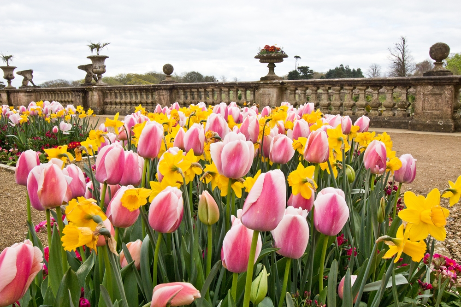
Tell me how far into the scene the pink tulip near x=238, y=247 sits, measured from the camera. Reply in plain English.
=> The camera is 25.4 in from the pink tulip near x=238, y=247.
Order the surface at x=177, y=174 and the surface at x=69, y=233 by distance to the camera: which is closest? Reply in plain English.
=> The surface at x=69, y=233, I think.
Depth estimate for the closed tulip bud near x=265, y=202, please. Reply in plain English.
=> Somewhere near 23.1 in.
The closed tulip bud near x=265, y=202 is how far from the pink tulip near x=238, y=247? Reply in plain English.
=> Approximately 3.6 in.
